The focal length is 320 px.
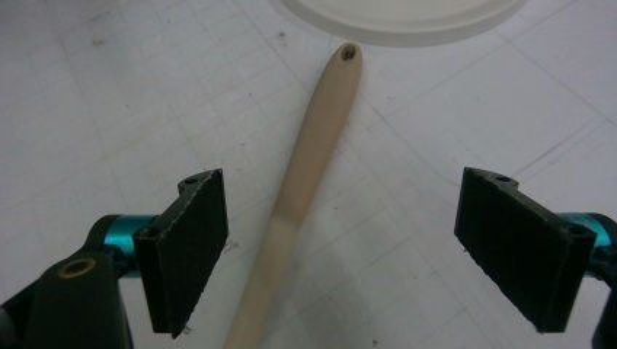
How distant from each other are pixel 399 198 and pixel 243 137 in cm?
9.4

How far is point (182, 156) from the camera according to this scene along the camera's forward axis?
18.4 centimetres

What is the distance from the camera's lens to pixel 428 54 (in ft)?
0.651

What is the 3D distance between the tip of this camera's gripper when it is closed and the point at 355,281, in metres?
0.059

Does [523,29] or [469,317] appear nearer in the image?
[469,317]

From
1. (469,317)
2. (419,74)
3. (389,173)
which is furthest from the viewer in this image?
(419,74)

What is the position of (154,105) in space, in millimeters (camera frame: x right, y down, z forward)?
(-98, -44, 201)

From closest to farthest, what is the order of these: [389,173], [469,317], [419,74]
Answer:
[469,317]
[389,173]
[419,74]

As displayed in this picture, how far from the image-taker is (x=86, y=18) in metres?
0.241

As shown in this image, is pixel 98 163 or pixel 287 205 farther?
pixel 98 163

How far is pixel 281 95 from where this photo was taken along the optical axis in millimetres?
196

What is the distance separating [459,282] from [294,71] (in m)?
0.151

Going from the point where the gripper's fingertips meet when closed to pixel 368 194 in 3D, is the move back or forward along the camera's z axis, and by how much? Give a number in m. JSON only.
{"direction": "forward", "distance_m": 0.054}

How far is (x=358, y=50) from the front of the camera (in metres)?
0.194

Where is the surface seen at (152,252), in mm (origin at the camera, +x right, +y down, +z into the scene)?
(-32, 16, 64)

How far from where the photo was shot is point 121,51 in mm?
223

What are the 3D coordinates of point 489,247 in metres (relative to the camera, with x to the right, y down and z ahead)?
(0.050, 0.020, 0.087)

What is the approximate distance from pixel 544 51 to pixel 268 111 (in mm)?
173

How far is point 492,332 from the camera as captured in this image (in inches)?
5.36

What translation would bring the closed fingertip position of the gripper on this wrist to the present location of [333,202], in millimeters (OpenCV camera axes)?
(5, 9, 53)

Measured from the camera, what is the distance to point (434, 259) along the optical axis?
150mm

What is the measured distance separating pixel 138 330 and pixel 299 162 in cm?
11.2

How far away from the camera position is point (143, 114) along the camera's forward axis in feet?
0.654

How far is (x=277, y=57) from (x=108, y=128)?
4.58 inches

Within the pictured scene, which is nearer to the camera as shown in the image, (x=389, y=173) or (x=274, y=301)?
(x=274, y=301)

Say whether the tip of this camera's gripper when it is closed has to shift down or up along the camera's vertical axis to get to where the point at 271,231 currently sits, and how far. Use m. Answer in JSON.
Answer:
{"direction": "down", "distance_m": 0.023}
